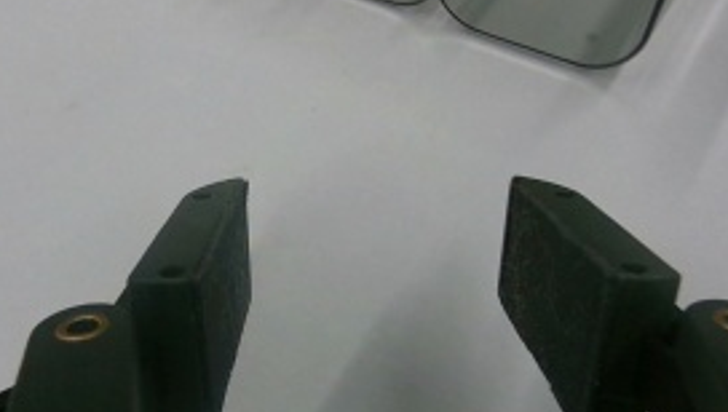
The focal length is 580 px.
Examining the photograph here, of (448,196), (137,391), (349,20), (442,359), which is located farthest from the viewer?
(349,20)

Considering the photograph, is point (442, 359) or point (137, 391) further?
point (442, 359)

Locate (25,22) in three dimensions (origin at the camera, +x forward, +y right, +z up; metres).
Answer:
(0.212, -0.126, 0.068)

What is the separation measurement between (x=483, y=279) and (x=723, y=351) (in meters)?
0.072

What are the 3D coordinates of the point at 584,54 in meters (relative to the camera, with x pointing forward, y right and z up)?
(0.166, 0.061, 0.042)

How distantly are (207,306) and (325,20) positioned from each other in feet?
0.453

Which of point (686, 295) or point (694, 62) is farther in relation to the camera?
point (694, 62)

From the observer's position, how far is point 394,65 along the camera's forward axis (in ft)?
0.582

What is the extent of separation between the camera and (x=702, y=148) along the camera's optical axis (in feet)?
0.492

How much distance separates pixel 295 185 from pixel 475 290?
5.5 cm

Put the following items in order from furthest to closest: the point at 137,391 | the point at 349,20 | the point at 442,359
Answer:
the point at 349,20 > the point at 442,359 > the point at 137,391

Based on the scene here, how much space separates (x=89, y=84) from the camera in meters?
0.189

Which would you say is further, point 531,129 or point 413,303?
point 531,129

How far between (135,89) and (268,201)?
0.067 meters

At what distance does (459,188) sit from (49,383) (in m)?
0.111

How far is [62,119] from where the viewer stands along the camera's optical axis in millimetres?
181

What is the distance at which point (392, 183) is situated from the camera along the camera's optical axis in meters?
0.154

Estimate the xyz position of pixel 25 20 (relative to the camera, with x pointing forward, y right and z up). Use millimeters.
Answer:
(212, -126, 69)

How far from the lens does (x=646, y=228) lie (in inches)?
5.49

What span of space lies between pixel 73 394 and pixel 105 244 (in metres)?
0.103

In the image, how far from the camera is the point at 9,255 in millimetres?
155

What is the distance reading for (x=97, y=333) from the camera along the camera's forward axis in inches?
2.72

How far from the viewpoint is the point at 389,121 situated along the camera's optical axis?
16.6 centimetres
